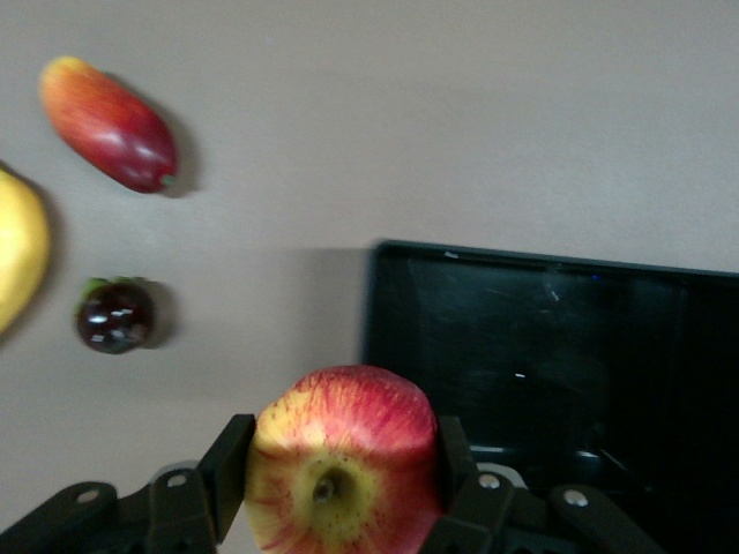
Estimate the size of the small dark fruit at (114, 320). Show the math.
True size ≈ 6.0 cm
Opposite edges: (114, 281), (114, 354)
Apparent size = 354 - 281 = 73 px
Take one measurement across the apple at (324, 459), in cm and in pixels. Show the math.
True size ≈ 6.0 cm
Opposite edges: (247, 459), (437, 459)
Apparent size = 437 - 247 = 190 px
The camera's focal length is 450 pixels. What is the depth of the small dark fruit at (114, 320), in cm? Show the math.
Distance from the camera = focal length · true size / apparent size = 450 · 6.0 / 73 = 37.0 cm
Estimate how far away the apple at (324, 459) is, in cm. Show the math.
Distance from the camera = focal length · true size / apparent size = 450 · 6.0 / 190 = 14.2 cm
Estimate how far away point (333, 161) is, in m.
0.395
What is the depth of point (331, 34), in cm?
38.3
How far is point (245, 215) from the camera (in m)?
0.396
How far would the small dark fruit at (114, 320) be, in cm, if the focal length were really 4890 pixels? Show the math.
Distance from the camera = focal length · true size / apparent size = 4890 · 6.0 / 73 = 401.9 cm
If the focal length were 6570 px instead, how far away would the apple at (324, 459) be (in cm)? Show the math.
Distance from the camera = focal length · true size / apparent size = 6570 · 6.0 / 190 = 207.5 cm
